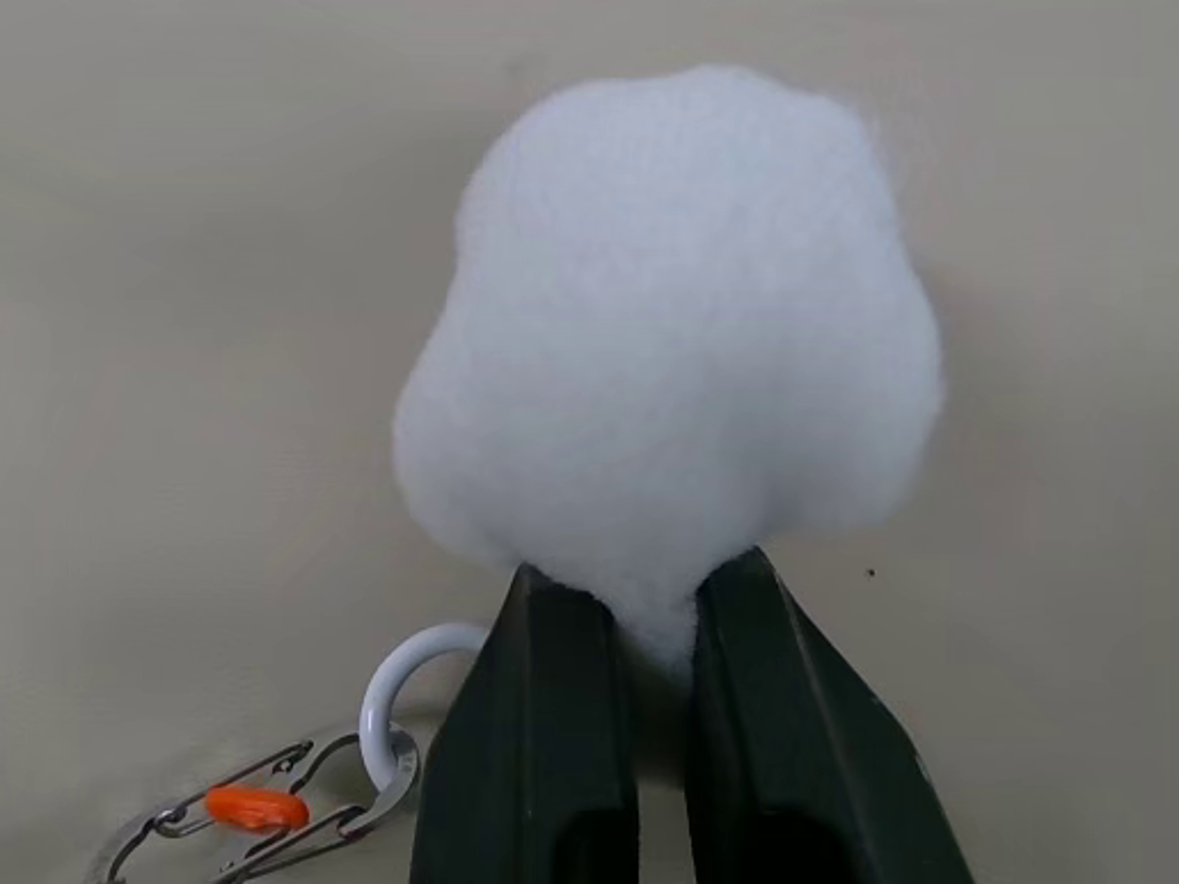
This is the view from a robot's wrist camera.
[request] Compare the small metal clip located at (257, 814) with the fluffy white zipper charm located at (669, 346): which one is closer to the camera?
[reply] fluffy white zipper charm
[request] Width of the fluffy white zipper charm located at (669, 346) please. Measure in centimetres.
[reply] 4.3
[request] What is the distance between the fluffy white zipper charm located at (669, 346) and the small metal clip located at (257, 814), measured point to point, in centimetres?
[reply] 6.6
